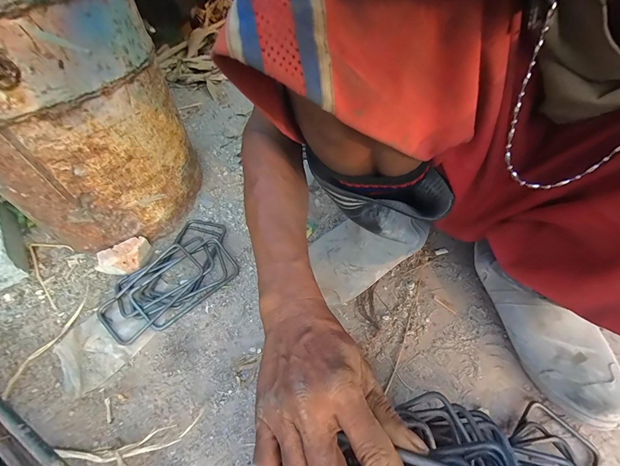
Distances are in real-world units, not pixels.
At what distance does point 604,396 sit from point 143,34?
0.666 meters

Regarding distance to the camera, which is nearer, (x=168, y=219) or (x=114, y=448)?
(x=114, y=448)

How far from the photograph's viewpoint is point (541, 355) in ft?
1.134

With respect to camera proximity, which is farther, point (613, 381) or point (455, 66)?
point (613, 381)

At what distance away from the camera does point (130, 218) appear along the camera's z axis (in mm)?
443

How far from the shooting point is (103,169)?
37.4cm

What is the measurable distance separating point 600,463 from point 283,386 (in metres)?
0.381

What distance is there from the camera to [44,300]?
430 mm

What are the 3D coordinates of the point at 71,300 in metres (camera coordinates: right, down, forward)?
(-0.353, 0.100, 0.434)

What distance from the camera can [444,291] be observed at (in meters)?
0.443

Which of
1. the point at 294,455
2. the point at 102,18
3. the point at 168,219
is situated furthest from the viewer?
the point at 168,219

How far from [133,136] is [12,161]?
0.409 ft

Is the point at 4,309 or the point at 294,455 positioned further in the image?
the point at 4,309

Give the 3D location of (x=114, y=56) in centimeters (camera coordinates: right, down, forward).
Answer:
(-22.0, -19.8, 32.8)

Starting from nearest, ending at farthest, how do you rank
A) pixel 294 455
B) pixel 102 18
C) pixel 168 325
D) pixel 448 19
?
pixel 448 19, pixel 294 455, pixel 102 18, pixel 168 325

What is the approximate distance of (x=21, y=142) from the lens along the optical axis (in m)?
0.314

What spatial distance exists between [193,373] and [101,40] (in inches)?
15.66

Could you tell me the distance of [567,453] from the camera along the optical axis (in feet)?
0.984

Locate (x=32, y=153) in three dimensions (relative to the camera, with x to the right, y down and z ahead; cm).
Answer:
(-30.9, -8.8, 32.6)

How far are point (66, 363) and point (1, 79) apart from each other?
1.063 feet

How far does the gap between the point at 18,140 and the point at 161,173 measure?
155 millimetres

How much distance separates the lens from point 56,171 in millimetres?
349

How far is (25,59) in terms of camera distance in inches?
10.74
